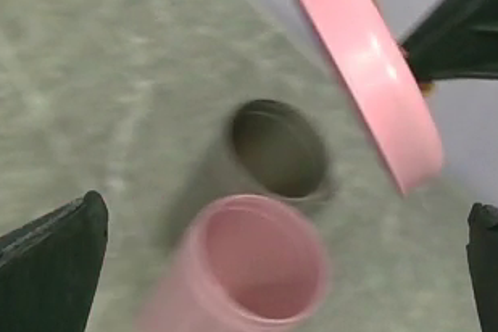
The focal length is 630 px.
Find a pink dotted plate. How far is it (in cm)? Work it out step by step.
Location: (361, 47)
Edge pixels: (346, 85), (402, 56)
Apparent size = sqrt((402 - 346)^2 + (85 - 56)^2) = 63 px
Physical size ≈ 2.3 cm
Distance = focal length * physical size / apparent size = 630 * 2.3 / 63 = 23.0 cm
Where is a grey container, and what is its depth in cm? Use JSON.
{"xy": [268, 150], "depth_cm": 61.0}
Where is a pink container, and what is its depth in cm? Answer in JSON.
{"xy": [250, 271], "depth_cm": 53.4}
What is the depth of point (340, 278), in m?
0.685
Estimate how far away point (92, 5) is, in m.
0.746
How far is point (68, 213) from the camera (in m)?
0.132
